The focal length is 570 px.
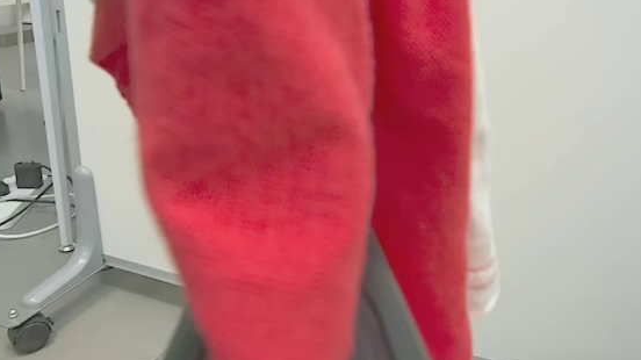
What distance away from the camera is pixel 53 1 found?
845mm

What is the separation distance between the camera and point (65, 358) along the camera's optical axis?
2.898 ft

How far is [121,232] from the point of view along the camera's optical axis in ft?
3.212

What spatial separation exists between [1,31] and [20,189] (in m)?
1.751

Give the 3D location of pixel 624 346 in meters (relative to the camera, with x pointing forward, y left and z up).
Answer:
(0.719, -0.371, -0.204)

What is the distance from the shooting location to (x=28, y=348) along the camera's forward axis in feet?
2.915

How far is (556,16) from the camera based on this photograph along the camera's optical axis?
602mm

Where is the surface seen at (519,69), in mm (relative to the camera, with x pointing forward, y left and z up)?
(637, -223, 125)

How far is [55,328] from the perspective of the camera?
948 millimetres

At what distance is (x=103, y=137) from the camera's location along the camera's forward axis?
0.915 m

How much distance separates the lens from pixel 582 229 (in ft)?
2.236

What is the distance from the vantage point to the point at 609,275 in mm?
692

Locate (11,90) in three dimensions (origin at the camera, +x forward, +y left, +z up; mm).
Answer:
(2387, 1354, 390)
